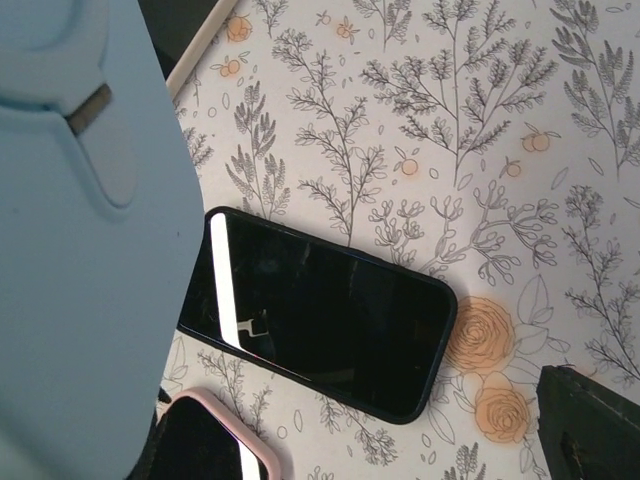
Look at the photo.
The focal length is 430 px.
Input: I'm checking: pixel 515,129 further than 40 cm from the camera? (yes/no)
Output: No
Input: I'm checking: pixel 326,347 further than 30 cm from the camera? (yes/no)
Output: No
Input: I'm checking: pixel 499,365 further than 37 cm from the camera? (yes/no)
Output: No
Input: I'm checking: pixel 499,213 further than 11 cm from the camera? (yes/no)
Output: Yes
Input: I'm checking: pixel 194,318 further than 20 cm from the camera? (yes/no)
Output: Yes
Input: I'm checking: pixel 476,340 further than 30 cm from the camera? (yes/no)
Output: No
